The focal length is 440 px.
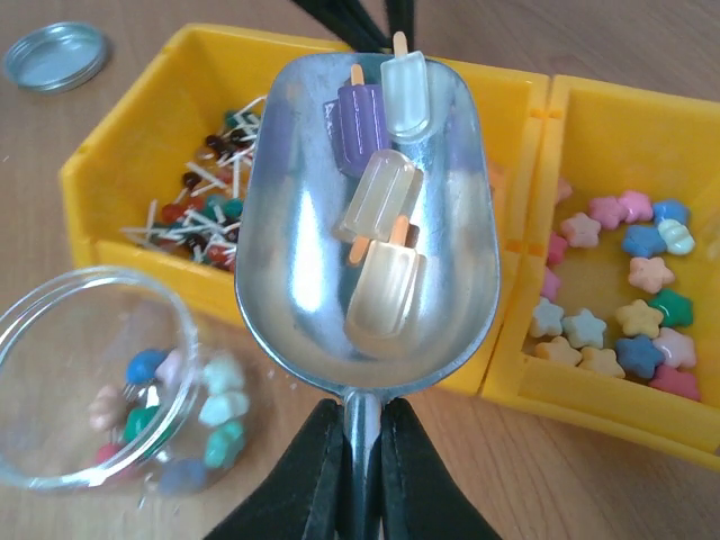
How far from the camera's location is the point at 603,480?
0.220 m

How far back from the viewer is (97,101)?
382 millimetres

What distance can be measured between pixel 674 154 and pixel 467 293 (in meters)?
0.223

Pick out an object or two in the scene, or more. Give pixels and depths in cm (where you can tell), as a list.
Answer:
- jar [45,338]
- metal scoop [293,293]: 10.5 cm

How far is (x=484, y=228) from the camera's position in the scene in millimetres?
108

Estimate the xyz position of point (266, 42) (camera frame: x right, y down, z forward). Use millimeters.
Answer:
(-61, -147, 283)

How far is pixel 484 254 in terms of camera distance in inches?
4.12

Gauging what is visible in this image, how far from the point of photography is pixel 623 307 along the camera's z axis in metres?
0.242

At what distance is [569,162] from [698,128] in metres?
0.065

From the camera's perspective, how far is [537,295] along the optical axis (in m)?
0.187

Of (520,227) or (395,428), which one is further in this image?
(520,227)

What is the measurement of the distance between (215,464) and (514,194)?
0.197 m

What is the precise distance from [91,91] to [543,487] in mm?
458

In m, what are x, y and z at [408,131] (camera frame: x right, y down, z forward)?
(0.014, -0.039, 0.125)

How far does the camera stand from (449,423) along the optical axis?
23.8 cm

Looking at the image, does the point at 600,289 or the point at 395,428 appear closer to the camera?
the point at 395,428

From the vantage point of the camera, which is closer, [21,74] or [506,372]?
[506,372]

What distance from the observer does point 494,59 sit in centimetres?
38.1
